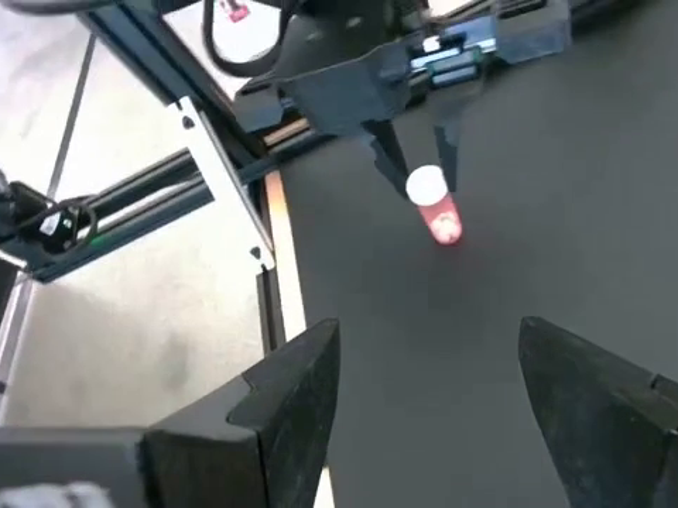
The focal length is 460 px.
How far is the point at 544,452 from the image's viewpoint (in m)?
0.240

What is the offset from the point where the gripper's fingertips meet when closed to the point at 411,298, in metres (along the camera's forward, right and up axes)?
(0.213, 0.031, -0.012)

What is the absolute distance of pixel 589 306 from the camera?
264 millimetres

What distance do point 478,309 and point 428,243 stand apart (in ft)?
0.215

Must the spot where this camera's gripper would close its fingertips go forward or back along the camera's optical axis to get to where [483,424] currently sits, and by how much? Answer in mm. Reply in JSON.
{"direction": "forward", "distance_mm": 153}

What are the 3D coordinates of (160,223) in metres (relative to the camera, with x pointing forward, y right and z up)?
(0.480, -0.179, 0.031)

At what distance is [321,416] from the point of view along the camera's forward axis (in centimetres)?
8.6

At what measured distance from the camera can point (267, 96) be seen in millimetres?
253

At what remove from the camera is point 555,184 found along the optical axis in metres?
0.312

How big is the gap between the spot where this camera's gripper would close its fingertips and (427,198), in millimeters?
188

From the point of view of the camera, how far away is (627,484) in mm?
62

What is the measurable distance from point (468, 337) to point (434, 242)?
7.8 centimetres

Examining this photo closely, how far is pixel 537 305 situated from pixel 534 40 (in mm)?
157

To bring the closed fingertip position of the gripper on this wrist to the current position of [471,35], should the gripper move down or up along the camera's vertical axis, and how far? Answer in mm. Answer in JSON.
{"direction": "up", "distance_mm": 126}

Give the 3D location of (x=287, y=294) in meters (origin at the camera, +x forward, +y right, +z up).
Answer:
(0.371, -0.040, -0.032)

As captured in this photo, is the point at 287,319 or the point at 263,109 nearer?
the point at 263,109

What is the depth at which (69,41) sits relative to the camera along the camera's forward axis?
3.058 meters

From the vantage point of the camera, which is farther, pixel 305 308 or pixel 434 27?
pixel 305 308

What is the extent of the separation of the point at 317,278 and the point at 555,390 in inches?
11.35

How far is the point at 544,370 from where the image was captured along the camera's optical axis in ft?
0.288

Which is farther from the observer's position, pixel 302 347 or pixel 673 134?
pixel 673 134

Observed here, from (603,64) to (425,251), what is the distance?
209mm

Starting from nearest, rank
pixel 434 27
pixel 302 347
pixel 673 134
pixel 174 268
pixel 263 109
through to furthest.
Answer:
pixel 302 347
pixel 434 27
pixel 263 109
pixel 673 134
pixel 174 268

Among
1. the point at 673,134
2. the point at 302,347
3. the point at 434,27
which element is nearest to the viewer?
the point at 302,347

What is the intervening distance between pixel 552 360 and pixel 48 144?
9.418 ft

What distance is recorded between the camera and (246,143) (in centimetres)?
42.6

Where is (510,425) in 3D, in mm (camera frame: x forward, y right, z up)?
(254, 99, -99)
